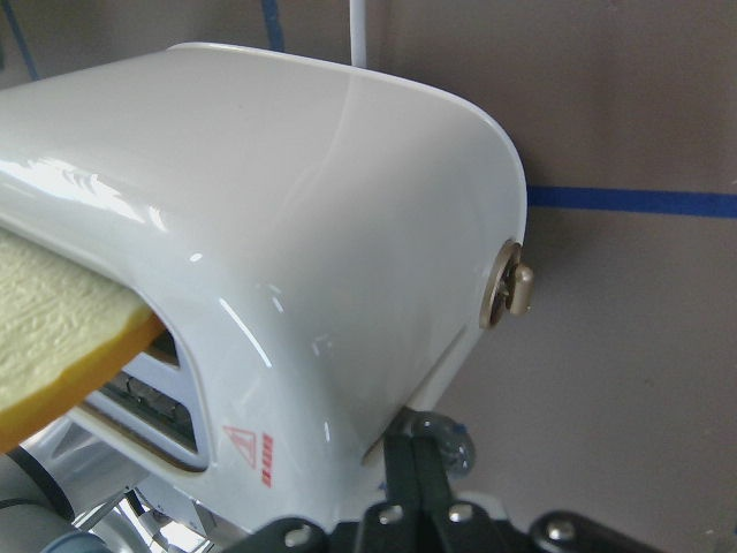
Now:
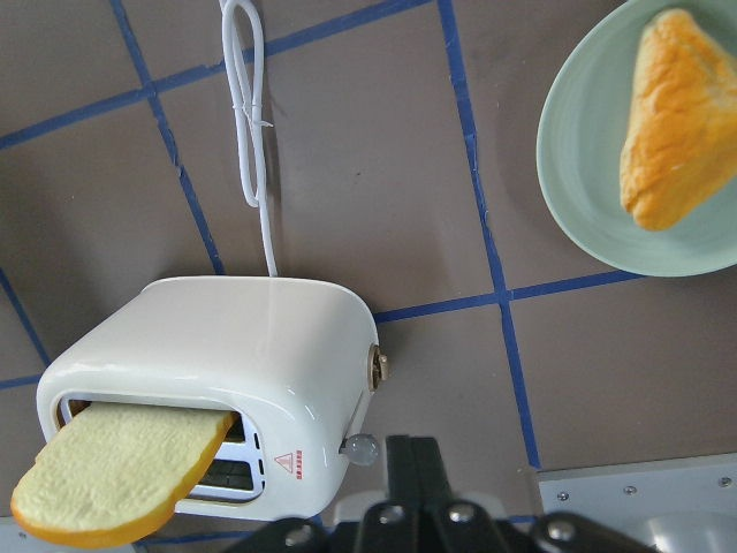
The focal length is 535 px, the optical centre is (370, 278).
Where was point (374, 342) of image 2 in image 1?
[516, 238]
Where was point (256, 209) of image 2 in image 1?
out of view
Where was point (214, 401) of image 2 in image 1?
[112, 271]
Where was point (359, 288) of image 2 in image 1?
[518, 126]
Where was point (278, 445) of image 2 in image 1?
[229, 405]
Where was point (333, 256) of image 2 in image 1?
[482, 47]
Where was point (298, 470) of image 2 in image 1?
[266, 470]
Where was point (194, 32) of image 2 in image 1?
out of view
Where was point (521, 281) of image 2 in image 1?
out of view
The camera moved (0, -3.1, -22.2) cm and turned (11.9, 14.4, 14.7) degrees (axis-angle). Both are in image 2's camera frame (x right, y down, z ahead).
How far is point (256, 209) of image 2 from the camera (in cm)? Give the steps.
Same point in image 1: out of view, so can't triangulate
Estimated depth ≈ 46.3 cm
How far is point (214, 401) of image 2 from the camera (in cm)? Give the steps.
Same point in image 1: (112, 271)
Lens distortion: small
Without the rotation = (112, 271) rotated by (-11.9, -14.4, -14.7) degrees = (-69, 493)
Parallax in x = -69 − 214 = -283 px
Pixels from centre = -69 − 370 = -439 px
Depth = (focal length × move right − pixels from centre × move ahead) / parallax = (535 × 0 − (-439) × (-22.2)) / (-283) = (0 − 9745.8) / (-283) = -9745.8 / (-283) = 34.4 cm
